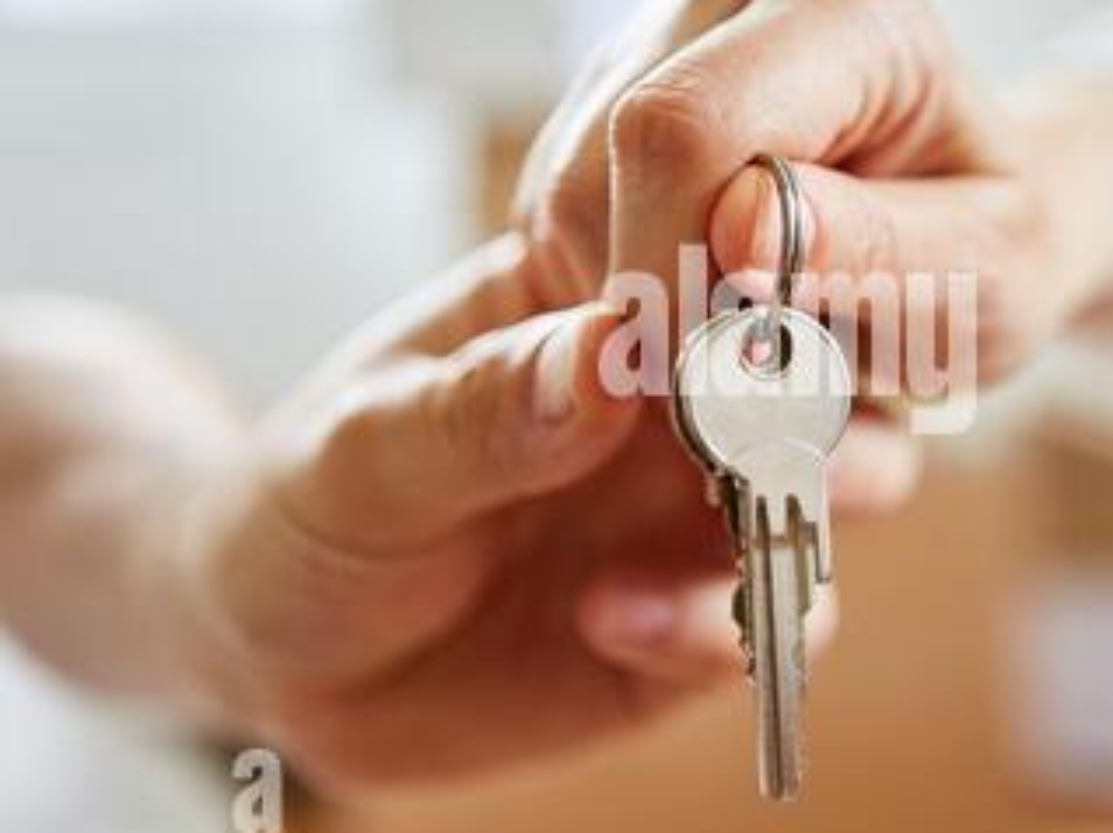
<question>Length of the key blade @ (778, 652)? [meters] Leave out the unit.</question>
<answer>0.033</answer>
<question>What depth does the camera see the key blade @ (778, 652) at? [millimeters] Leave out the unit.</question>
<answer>364</answer>
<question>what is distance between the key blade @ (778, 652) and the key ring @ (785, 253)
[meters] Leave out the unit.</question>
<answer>0.045</answer>
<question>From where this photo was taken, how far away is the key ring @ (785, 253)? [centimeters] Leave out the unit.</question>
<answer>36.0</answer>
